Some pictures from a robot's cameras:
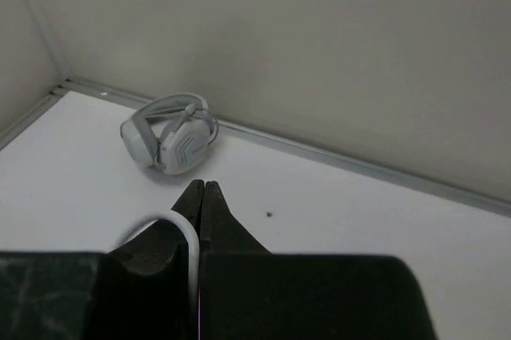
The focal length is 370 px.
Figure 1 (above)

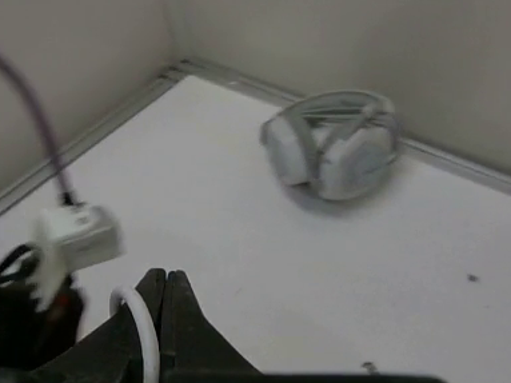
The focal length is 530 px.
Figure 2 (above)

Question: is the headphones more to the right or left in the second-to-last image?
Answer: Left

